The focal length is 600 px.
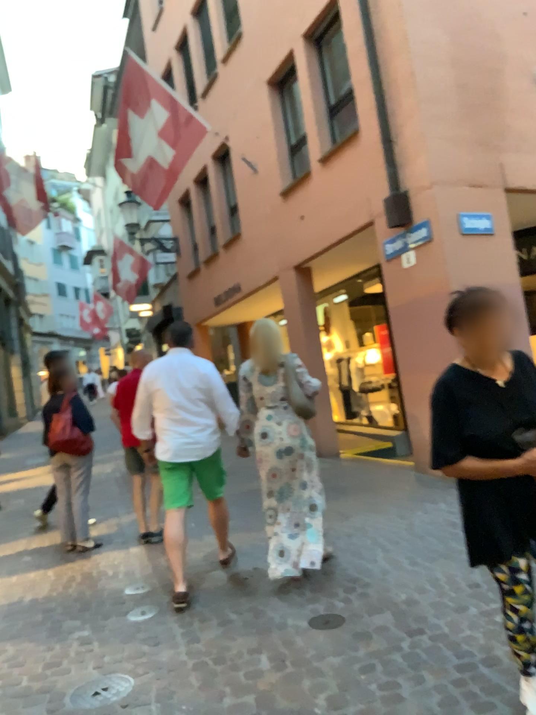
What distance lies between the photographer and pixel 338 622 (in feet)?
10.2

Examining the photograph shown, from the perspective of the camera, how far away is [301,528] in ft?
12.2

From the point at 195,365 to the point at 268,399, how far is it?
527 mm

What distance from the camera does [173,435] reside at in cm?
393

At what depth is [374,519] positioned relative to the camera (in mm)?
4777

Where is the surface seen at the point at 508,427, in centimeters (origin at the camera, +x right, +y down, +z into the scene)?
(78, 25, 195)

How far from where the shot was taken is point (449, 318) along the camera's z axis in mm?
2066

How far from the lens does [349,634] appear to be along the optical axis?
9.71ft

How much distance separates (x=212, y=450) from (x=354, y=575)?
1184 mm

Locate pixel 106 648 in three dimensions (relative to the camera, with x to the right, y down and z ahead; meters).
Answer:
(-0.85, 1.57, 3.16)

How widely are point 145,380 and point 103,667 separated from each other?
5.70ft

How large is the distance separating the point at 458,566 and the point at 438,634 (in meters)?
0.89

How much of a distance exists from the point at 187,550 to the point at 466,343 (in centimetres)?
328

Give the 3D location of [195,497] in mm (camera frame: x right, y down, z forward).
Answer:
(-489, 1010, 4117)

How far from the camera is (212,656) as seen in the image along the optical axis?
293cm

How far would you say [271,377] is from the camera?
394 centimetres

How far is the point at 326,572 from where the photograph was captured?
3803 mm

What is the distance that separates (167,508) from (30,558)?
1694mm
